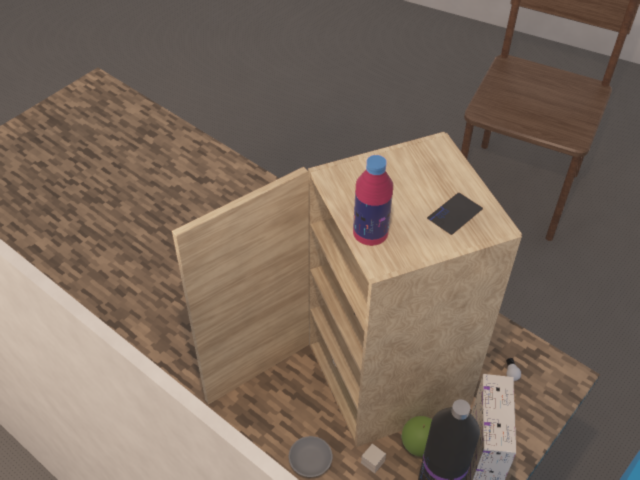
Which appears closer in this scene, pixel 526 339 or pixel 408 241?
pixel 408 241

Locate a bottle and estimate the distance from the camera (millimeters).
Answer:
(373, 203), 1226 millimeters

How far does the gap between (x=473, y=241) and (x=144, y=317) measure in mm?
886

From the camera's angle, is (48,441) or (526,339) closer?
(526,339)

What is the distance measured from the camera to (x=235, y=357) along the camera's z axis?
166.9 cm

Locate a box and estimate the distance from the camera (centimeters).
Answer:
(494, 429), 146.7 centimeters

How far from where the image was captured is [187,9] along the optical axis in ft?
13.194

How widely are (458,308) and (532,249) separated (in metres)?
1.702

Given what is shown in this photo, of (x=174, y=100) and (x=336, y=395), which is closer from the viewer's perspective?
(x=336, y=395)

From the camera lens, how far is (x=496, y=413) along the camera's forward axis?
1.488m

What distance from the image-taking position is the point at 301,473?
5.282 feet

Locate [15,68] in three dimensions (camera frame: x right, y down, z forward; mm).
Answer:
(-1396, -786, 3700)

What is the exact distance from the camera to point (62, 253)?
2.000 meters

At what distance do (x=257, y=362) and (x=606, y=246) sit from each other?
5.859 ft

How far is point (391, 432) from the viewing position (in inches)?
66.12

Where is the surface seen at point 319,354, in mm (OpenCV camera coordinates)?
(-1, 256, 1803)

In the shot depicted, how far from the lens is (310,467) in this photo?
64.29 inches

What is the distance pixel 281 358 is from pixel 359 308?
45.6 centimetres

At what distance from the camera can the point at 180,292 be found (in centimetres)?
192.4
